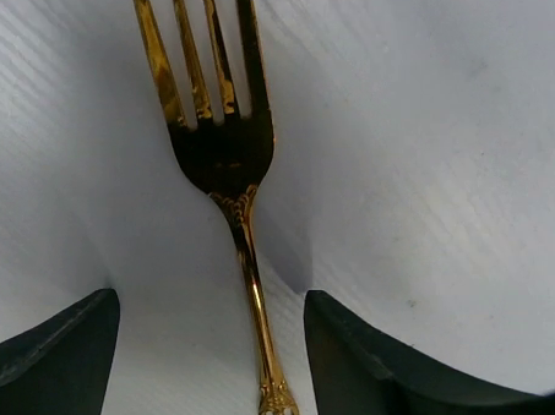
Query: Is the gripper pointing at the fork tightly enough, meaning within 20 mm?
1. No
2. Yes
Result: 1
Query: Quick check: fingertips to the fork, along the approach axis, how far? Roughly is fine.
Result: 16 mm.
